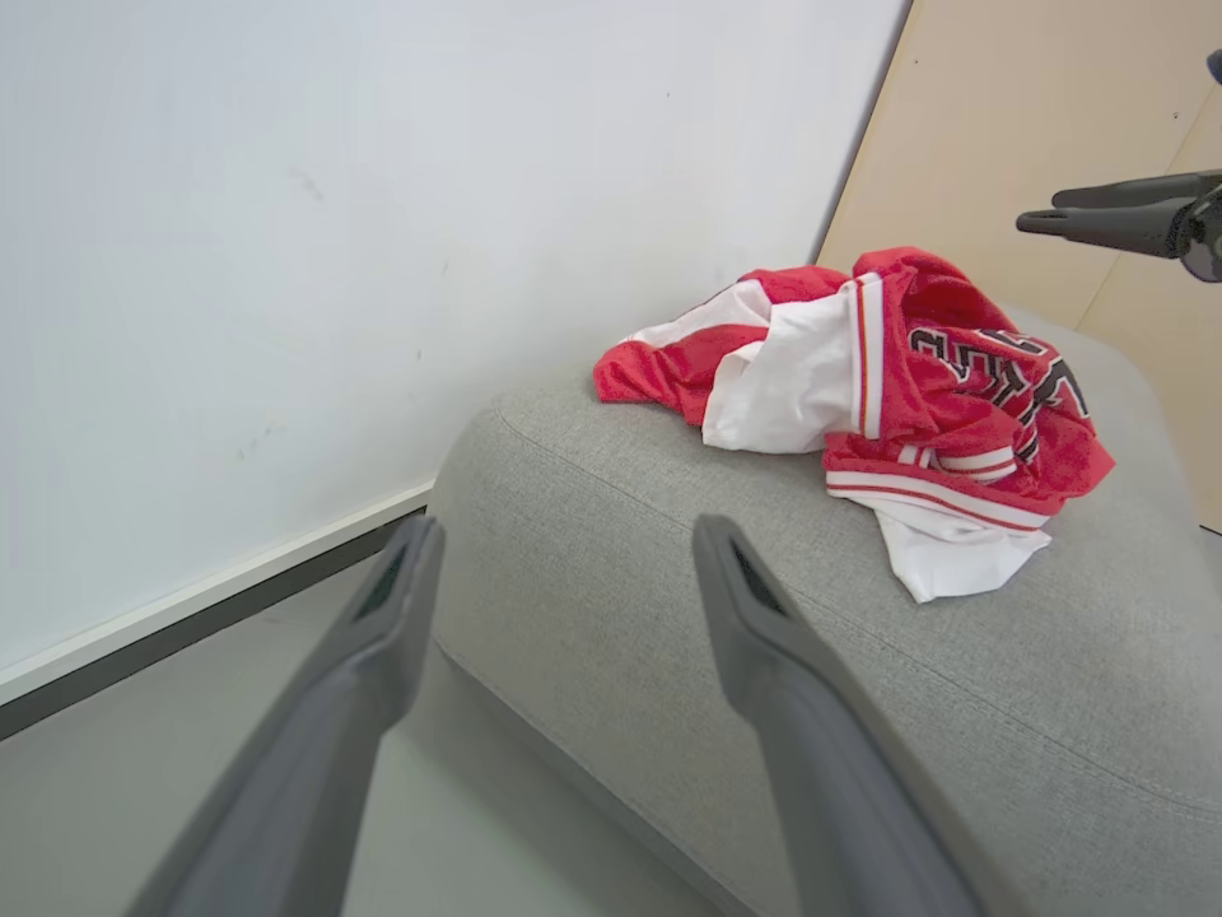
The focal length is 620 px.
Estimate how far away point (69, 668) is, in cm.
52.9
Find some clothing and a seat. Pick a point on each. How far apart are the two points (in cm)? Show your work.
Clothing: pixel (882, 383), depth ~ 36.1 cm
Seat: pixel (882, 664), depth ~ 33.6 cm
Difference in the image plane ~ 15.8 cm
Depth difference = 36.1 - 33.6 = 2.5 cm
Straight-line distance = sqrt(difference in the image plane**2 + depth difference**2) = sqrt(15.8**2 + 2.5**2) = 16.0 cm
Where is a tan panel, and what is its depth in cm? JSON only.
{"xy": [1137, 127], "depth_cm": 105.3}
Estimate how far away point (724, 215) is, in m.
1.110
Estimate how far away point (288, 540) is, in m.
0.680
